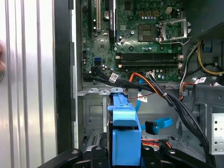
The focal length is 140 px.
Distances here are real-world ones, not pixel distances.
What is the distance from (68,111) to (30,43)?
27.0 cm

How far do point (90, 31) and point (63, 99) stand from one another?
21.4 cm

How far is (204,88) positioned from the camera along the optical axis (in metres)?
0.252

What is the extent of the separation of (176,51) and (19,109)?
1.401 feet

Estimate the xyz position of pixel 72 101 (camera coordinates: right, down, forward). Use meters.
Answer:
(-0.052, 0.022, 0.189)

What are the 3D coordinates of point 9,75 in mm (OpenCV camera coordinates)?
(-264, -26, 357)

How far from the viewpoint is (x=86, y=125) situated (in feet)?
1.161

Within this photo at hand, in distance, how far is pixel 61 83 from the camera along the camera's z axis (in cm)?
18.2

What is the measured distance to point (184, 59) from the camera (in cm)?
34.6

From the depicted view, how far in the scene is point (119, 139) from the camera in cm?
10.5

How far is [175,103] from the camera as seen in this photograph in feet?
0.912

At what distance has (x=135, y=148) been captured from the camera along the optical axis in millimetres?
105

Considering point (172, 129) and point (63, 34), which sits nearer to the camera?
point (63, 34)

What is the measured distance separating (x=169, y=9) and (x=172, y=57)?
115mm

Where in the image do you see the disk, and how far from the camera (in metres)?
(124,127), 0.110 metres

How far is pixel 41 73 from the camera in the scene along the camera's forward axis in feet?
1.176

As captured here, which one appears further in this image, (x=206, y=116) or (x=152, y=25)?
(x=152, y=25)

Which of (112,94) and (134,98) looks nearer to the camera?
(112,94)
